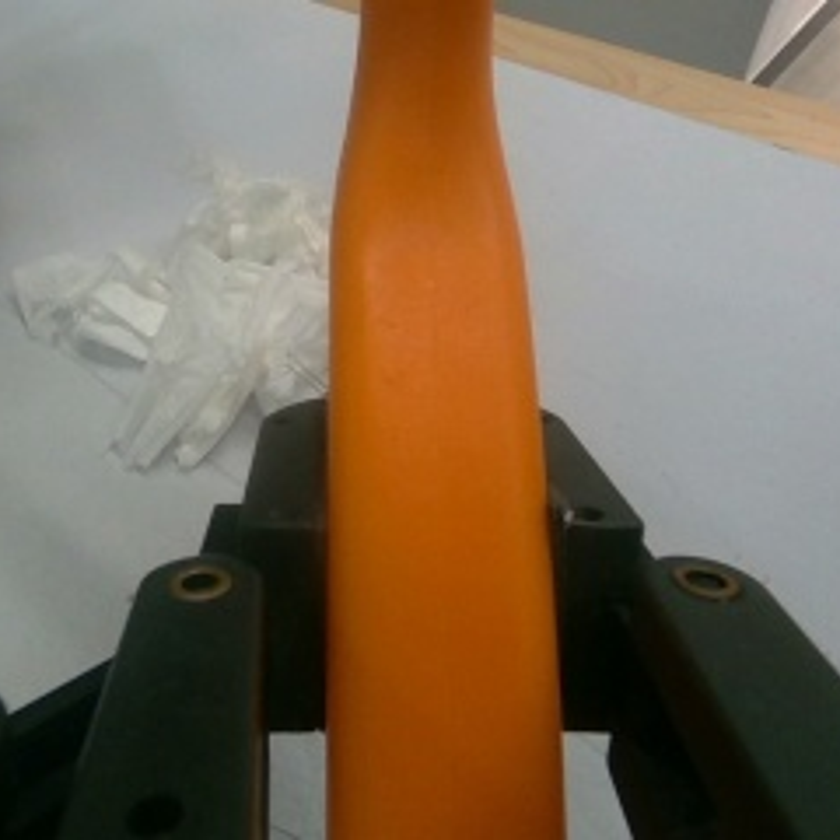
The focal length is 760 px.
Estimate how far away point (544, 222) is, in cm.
32.5
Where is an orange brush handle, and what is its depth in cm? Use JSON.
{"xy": [446, 694], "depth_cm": 7.1}
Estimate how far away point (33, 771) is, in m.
0.063
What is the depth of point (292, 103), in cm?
39.8
